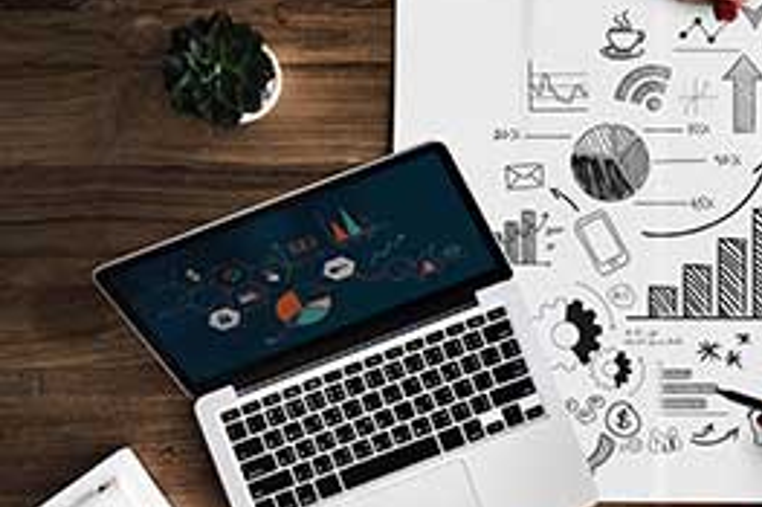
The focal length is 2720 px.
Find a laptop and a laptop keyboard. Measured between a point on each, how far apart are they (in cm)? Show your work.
Laptop: at (357, 378), depth ≈ 236.9 cm
Laptop keyboard: at (381, 412), depth ≈ 237.0 cm
Difference in the image plane ≈ 3.6 cm
Depth difference = 237.0 - 236.9 = 0.1 cm
Straight-line distance = √(difference in the image plane² + depth difference²) = √(3.6² + 0.1²) = 3.6 cm
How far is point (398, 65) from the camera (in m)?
2.37
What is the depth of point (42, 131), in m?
2.37
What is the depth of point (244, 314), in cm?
235.5
